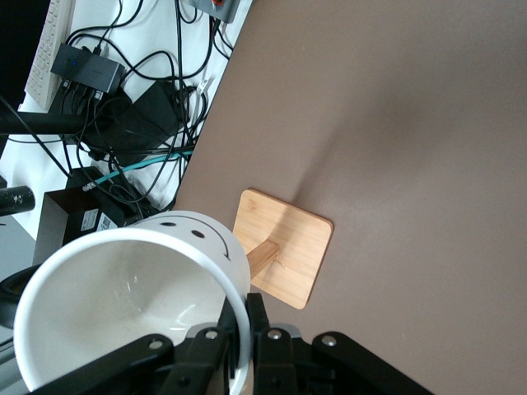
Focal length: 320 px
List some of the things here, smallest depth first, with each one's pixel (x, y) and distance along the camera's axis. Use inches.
- wooden mug holder: [285, 245]; 20.2 in
- black box: [67, 215]; 23.8 in
- teal cable: [91, 185]; 24.9 in
- white keyboard: [42, 85]; 28.2 in

